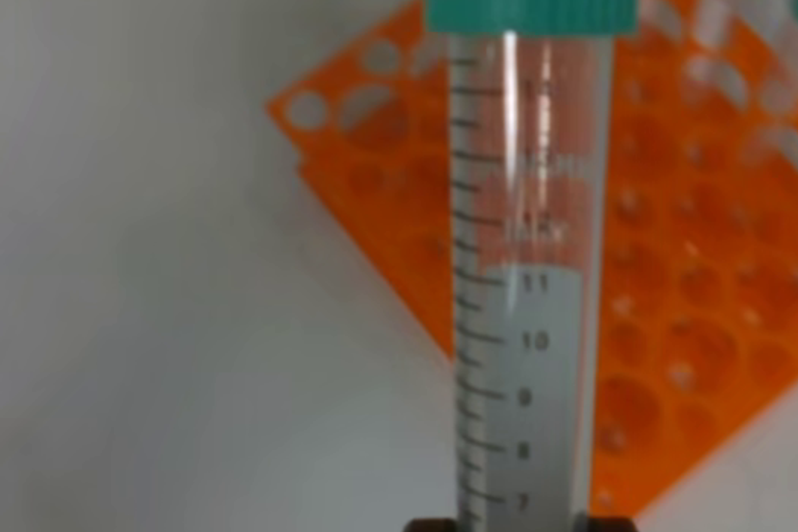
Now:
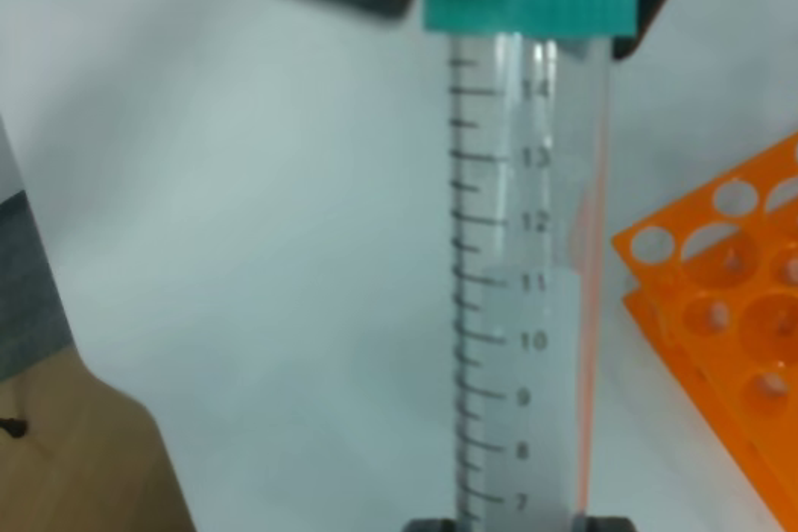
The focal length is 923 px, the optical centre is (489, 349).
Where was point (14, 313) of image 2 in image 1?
out of view
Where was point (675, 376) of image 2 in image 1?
[354, 239]
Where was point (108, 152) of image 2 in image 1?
out of view
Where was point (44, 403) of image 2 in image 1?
out of view
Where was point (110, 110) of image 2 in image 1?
out of view
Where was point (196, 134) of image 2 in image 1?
out of view
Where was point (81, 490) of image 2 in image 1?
out of view
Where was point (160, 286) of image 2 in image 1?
out of view
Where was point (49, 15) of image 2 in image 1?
out of view
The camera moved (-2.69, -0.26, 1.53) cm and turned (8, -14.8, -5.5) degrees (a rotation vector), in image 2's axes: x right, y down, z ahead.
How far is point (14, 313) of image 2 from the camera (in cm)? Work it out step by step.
In image 1: out of view, so can't triangulate
Depth by eye ≈ 130.4 cm
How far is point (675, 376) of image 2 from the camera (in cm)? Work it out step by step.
In image 1: (354, 239)
Lens distortion: small
Corrected for the turn = (354, 239) rotated by (-8, 14.8, 5.5) degrees = (599, 368)
Disparity in x = 599 − 675 = -76 px
Pixels from centre = 599 − 489 = 110 px
Depth = (focal length × move right − pixels from centre × move ahead) / disparity = (923 × (-2.69) − 110 × 1.53) / (-76) = (-2482.87 − 168.3) / (-76) = -2651.17 / (-76) = 34.9 cm
